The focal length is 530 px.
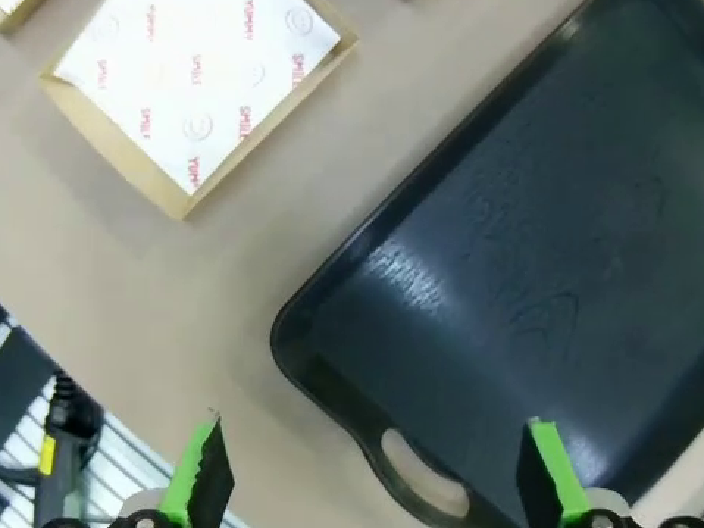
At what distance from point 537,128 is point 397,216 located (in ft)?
0.354

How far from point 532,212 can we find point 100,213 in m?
0.270

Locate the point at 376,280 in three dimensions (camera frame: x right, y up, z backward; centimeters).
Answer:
(1.5, -1.0, -31.8)

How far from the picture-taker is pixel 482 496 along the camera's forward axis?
13.46 inches

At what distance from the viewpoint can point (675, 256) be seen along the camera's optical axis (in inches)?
13.23

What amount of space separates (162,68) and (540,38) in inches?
9.56

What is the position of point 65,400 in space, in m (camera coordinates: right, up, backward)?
(-0.271, -0.126, -0.442)

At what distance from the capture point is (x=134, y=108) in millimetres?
301

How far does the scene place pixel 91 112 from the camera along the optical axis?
0.958 ft

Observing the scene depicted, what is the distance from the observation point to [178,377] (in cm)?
32.1

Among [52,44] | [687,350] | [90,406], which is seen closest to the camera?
[52,44]

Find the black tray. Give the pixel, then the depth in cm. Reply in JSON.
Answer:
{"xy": [553, 261], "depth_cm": 32.7}

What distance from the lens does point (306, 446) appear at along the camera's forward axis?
1.097ft

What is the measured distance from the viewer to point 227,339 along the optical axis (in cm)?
32.2

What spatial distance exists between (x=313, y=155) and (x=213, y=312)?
4.45 inches

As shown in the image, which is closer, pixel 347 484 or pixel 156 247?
pixel 156 247

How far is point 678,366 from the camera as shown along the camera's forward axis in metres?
0.347
